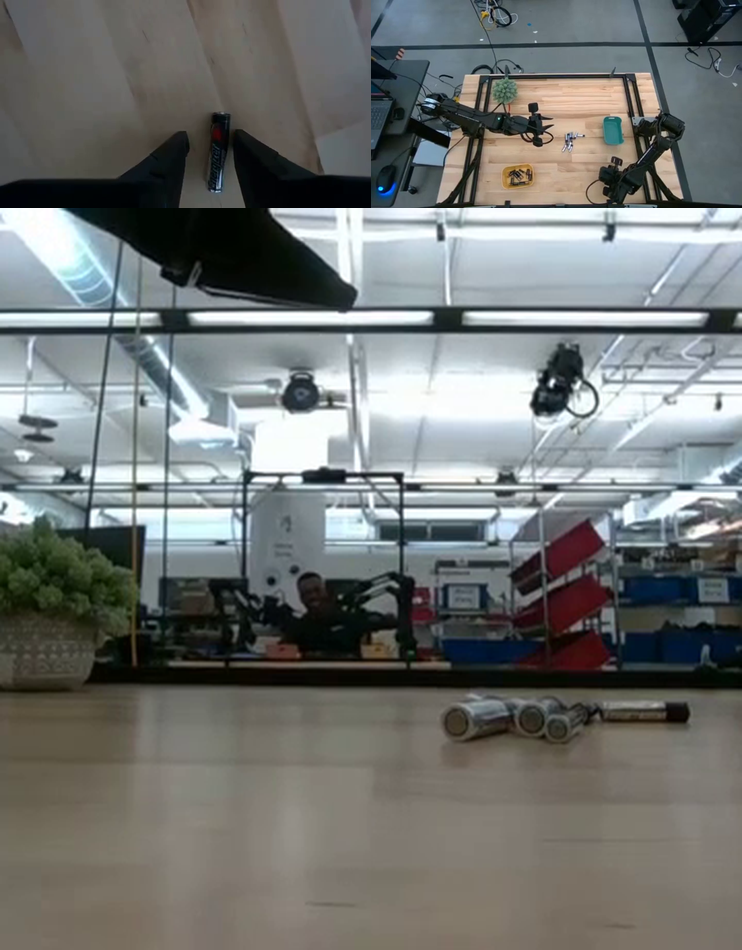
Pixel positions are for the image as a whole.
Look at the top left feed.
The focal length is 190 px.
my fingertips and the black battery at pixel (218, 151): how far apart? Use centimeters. Approximately 1.9 cm.
